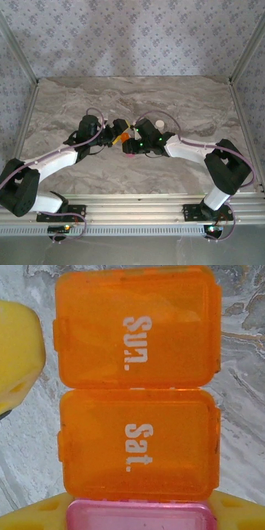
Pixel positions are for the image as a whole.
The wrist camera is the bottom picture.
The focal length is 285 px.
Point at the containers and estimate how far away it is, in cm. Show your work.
Position in the image: (137, 443)
Edge pixels: (61, 419), (219, 419)
Apparent size = 219 - 61 = 158 px
Actual size: about 3.9 cm
Depth = focal length * actual size / apparent size = 285 * 3.9 / 158 = 7.0 cm
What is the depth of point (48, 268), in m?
0.234
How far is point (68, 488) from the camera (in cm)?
7.5
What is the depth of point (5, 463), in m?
0.260
